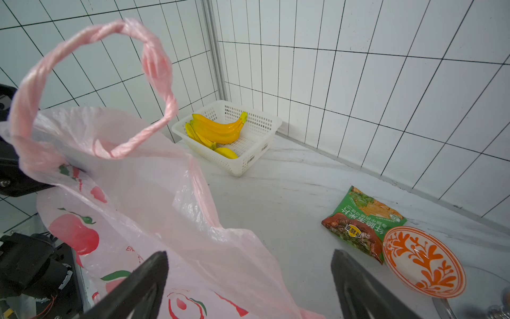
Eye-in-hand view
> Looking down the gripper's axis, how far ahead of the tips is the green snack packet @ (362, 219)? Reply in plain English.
For the fingertips to be even with the green snack packet @ (362, 219), the arm must advance 0.250 meters.
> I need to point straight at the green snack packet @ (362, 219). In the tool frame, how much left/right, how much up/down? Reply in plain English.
The sideways and vertical offset from the gripper's axis to the green snack packet @ (362, 219) is 0.262 meters right and 0.213 meters down.
